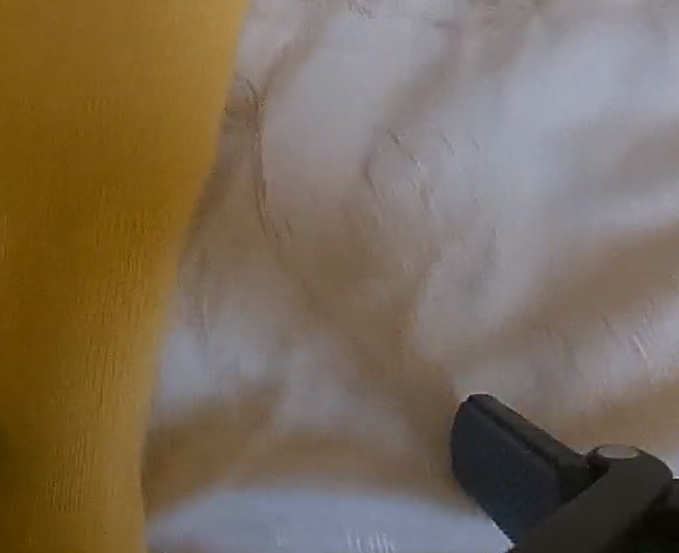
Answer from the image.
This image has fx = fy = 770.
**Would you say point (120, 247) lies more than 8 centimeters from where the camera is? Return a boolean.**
True

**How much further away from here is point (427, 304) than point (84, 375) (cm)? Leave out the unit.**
2.5

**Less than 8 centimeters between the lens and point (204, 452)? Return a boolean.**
False

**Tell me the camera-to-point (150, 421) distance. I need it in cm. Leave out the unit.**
15.1

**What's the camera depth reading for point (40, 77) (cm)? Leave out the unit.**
17.0

